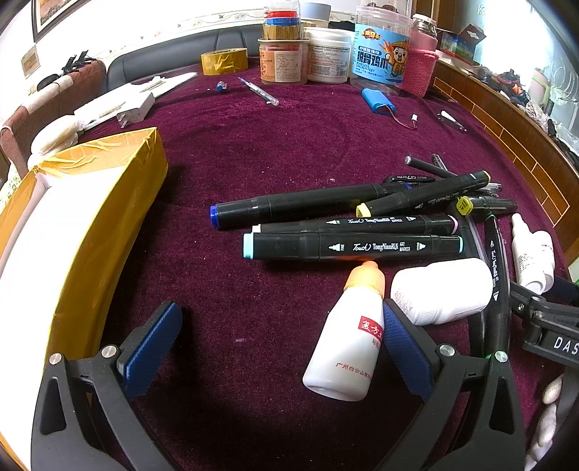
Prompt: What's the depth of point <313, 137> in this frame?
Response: 21.5 cm

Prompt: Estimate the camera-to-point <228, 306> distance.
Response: 11.3 cm

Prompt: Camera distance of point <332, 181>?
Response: 17.4 cm

